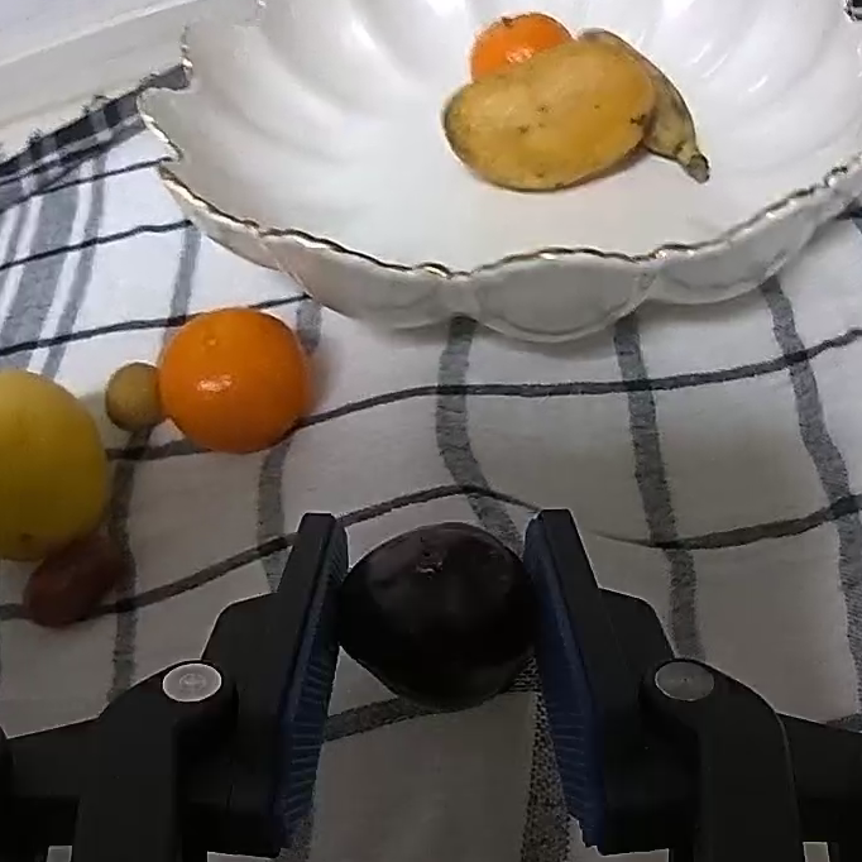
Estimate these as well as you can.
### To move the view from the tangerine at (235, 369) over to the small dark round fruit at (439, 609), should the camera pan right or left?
Right

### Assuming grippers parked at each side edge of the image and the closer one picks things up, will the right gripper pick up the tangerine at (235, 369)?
No

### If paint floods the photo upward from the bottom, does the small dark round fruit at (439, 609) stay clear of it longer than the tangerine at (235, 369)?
No

